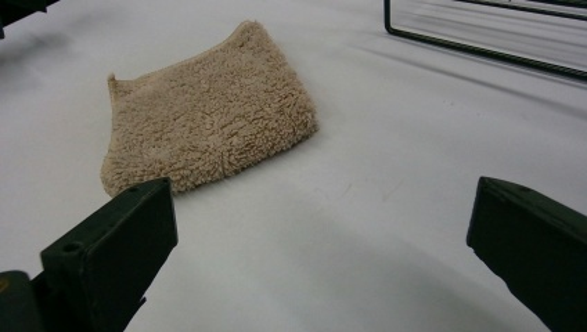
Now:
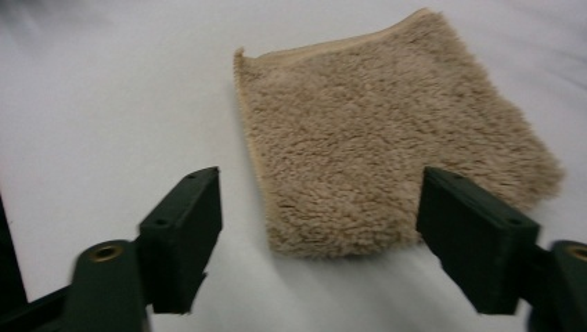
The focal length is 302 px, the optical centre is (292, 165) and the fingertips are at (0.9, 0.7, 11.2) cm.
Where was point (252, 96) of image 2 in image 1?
[120, 104]
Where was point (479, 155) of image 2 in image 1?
[261, 106]
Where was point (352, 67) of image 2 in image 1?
[195, 71]
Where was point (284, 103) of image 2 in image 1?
[139, 104]
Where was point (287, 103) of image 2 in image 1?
[141, 103]
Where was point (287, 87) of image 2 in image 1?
[144, 94]
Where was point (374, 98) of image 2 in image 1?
[203, 88]
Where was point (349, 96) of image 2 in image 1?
[186, 90]
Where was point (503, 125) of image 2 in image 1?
[279, 83]
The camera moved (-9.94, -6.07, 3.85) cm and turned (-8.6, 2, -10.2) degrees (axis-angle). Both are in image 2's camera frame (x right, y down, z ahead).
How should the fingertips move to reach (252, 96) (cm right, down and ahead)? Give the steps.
Same point in image 1: (120, 104)
Lens distortion: small
Without the rotation = (120, 104) rotated by (8.6, -2, 10.2) degrees = (115, 20)
Parallax in x = 115 - 252 = -137 px
Pixels from centre = 115 - 292 = -177 px
Depth = (focal length × move right - pixels from centre × move ahead) / parallax = (302 × (-9.94) - (-177) × 3.85) / (-137) = (-3001.88 - (-681.45)) / (-137) = -2320.43 / (-137) = 16.9 cm
Right of the camera = (x - centre x) × depth / focal length = (252 - 292) × 16.9 / 302 = -2.2 cm
Down from the camera = (y - centre y) × depth / focal length = (96 - 165) × 16.9 / 302 = -3.9 cm
Offset = (right, down, depth) - fingertips = (-2.2, -3.9, 16.9) - (0.9, 0.7, 11.2) = (-3.1, -4.6, 5.7) cm
Between the fingers? no
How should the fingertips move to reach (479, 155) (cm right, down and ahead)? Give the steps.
Same point in image 1: (261, 106)
Lens distortion: small
Without the rotation = (261, 106) rotated by (8.6, -2, 10.2) degrees = (264, 51)
Parallax in x = 264 - 479 = -215 px
Pixels from centre = 264 - 292 = -28 px
Depth = (focal length × move right - pixels from centre × move ahead) / parallax = (302 × (-9.94) - (-28) × 3.85) / (-215) = (-3001.88 - (-107.8)) / (-215) = -2894.08 / (-215) = 13.5 cm
Right of the camera = (x - centre x) × depth / focal length = (479 - 292) × 13.5 / 302 = 8.4 cm
Down from the camera = (y - centre y) × depth / focal length = (155 - 165) × 13.5 / 302 = -0.4 cm
Offset = (right, down, depth) - fingertips = (8.4, -0.4, 13.5) - (0.9, 0.7, 11.2) = (7.5, -1.1, 2.3) cm
Between the fingers? no
